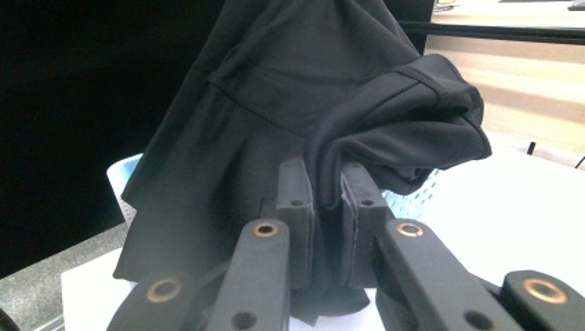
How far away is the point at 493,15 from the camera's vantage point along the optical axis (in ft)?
3.787

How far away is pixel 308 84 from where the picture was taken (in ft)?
0.555

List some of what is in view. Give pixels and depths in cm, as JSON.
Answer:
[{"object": "garment", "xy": [290, 90], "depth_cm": 17.2}]

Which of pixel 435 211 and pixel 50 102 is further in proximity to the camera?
pixel 50 102

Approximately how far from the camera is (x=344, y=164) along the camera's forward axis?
101 millimetres

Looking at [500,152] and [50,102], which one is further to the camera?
[50,102]

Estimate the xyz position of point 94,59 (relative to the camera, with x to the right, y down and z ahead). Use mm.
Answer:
(-532, -283, 801)

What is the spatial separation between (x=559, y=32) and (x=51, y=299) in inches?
71.79

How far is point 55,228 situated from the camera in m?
0.956

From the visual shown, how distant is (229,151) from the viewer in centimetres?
18.0

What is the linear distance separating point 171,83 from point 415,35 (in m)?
0.905

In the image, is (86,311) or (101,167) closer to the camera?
(86,311)

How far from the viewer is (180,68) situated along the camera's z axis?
0.925 metres

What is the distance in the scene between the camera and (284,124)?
0.173 m

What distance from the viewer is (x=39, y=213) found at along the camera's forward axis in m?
0.901

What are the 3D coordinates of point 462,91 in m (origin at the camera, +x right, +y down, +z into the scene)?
(0.066, -0.029, 0.116)

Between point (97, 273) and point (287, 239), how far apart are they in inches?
11.97

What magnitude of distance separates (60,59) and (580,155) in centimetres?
174.5
